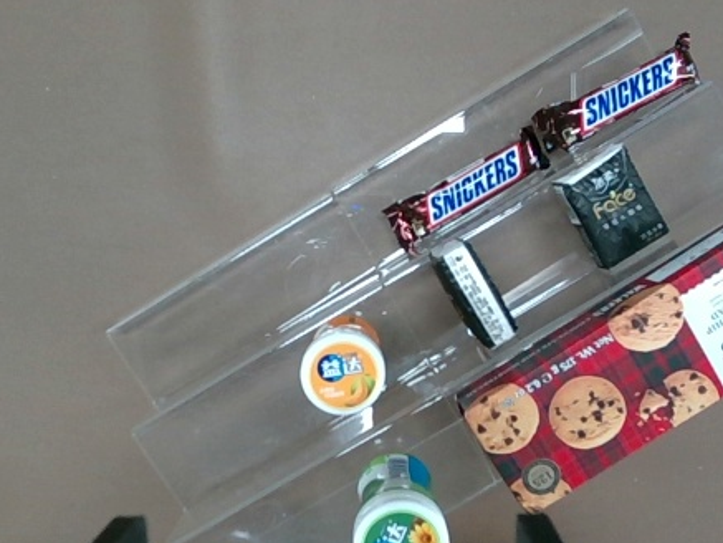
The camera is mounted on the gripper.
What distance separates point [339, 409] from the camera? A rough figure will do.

Relative to the camera, point [339, 409] sits at a depth of 399 mm.

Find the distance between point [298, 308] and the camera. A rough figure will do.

Point [298, 308] appears at a camera distance of 573 mm.

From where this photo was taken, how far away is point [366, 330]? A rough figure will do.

The z-distance from the camera to point [366, 330] is 427 mm.

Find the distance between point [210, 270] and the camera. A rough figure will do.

In camera coordinates, point [210, 270] has a depth of 571 mm.

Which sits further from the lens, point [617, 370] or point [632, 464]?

For point [632, 464] versus point [617, 370], the deeper object is point [632, 464].

